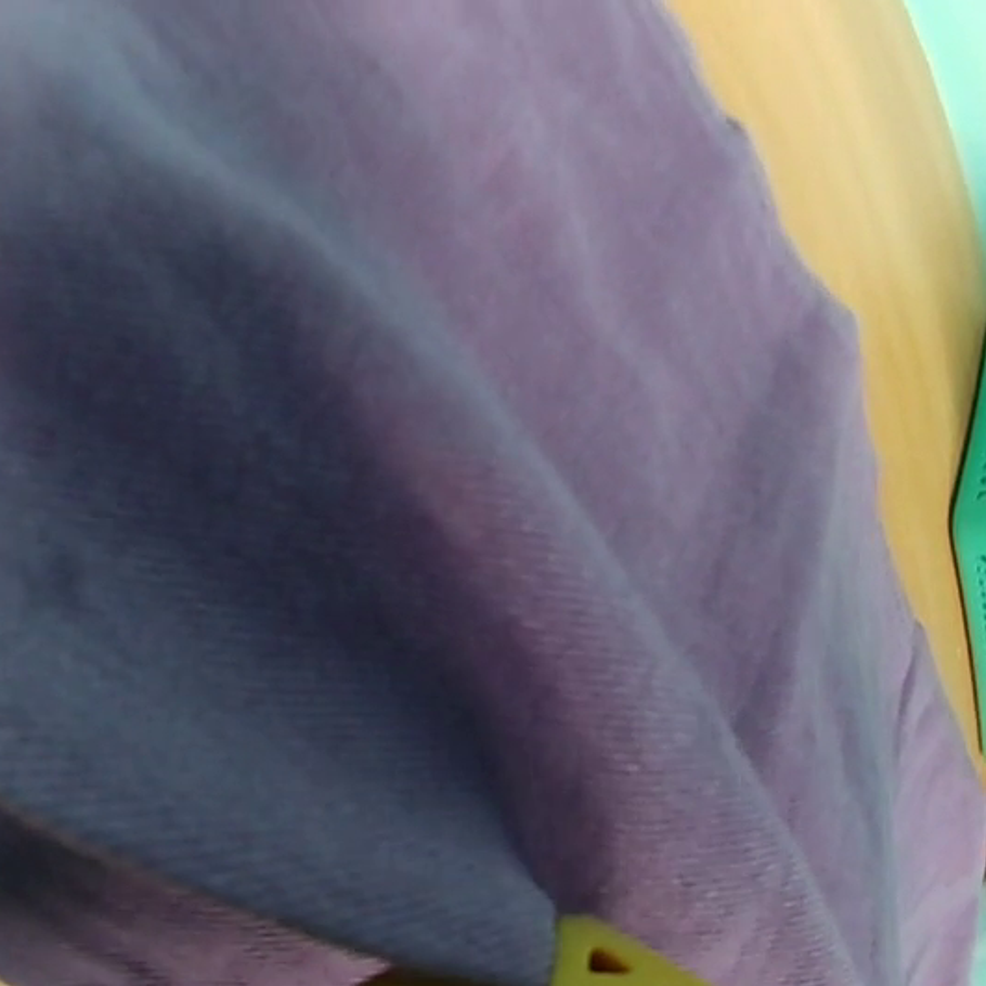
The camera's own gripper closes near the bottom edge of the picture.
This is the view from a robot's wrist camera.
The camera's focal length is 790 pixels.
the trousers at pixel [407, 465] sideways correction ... 2.2 centimetres left
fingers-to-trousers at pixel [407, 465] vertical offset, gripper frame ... 4.8 centimetres up
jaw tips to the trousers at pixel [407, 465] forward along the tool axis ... 4.3 centimetres
